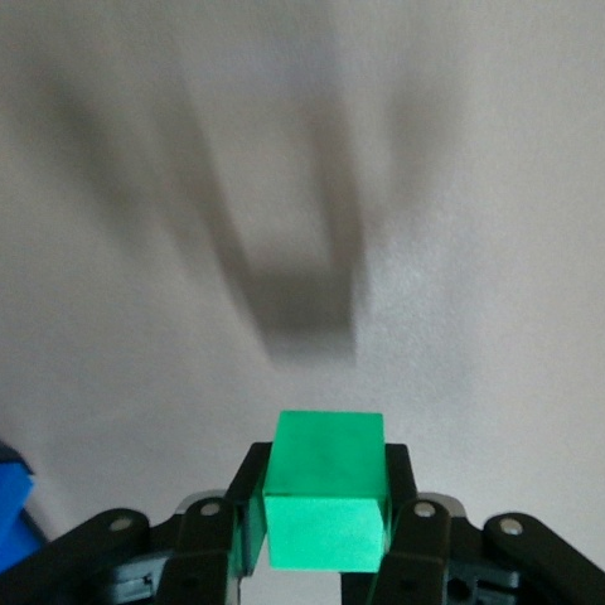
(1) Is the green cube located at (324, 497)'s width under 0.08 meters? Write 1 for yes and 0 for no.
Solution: 1
